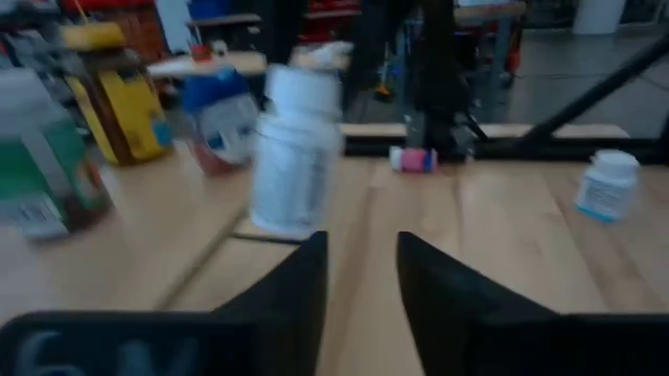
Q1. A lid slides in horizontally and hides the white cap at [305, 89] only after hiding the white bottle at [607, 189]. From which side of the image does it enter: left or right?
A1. right

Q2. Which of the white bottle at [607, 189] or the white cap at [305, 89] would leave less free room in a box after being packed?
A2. the white bottle

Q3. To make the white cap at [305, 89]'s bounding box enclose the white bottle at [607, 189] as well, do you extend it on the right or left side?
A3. right

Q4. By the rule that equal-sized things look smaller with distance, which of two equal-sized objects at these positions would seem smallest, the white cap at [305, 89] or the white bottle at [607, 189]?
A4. the white bottle

